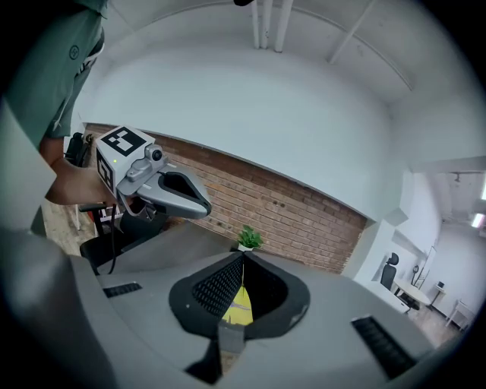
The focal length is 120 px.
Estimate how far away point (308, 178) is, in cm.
82.5
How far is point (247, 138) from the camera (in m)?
0.815
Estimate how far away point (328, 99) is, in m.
0.774
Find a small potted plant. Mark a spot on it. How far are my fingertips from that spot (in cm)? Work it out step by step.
Where the fingertips would meet: pixel (237, 250), depth: about 10.7 cm
Small potted plant: pixel (248, 239), depth: about 76.9 cm
Ahead = object depth - fingertip depth = 76.9 - 10.7 = 66.2 cm
Right of the fingertips: about 3.6 cm
Down from the fingertips: about 25.1 cm
Straight-line distance = sqrt(ahead^2 + right^2 + down^2) = sqrt(66.2^2 + 3.6^2 + 25.1^2) = 70.9 cm
